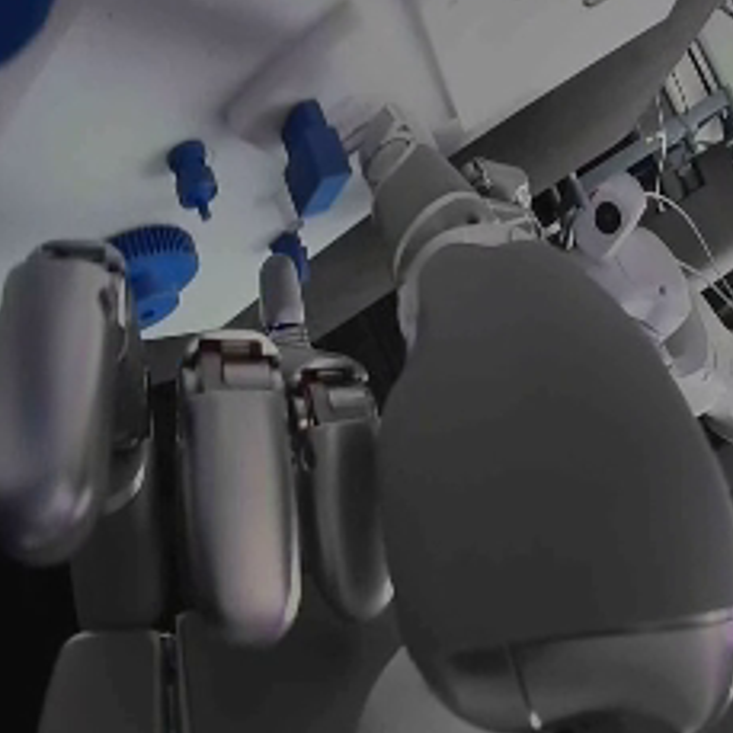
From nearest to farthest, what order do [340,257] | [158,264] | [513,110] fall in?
[158,264]
[513,110]
[340,257]

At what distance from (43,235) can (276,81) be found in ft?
0.30

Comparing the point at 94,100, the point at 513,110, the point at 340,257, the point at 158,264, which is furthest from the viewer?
the point at 340,257

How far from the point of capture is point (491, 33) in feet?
0.46

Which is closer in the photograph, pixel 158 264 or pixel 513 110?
pixel 158 264

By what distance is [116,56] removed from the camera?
0.08m

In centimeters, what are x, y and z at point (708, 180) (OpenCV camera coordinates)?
(121.3, -50.0, 116.2)

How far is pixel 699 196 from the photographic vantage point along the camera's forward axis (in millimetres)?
1183

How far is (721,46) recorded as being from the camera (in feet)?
5.98

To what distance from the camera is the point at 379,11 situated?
0.12 metres

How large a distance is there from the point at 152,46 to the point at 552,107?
0.29 metres

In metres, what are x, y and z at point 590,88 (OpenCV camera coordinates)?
(0.179, -0.176, 0.284)

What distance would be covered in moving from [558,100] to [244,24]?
0.892ft

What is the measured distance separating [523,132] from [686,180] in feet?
4.58

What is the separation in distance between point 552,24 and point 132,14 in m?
0.17

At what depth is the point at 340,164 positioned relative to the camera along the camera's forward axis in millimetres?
127

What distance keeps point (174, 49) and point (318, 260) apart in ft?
0.86

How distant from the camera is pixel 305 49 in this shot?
4.44 inches

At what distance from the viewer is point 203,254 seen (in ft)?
0.70

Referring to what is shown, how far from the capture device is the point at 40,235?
123 mm

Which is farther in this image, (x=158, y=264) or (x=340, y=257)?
(x=340, y=257)

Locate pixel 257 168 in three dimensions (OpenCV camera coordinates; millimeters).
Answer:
(-46, -65, 168)
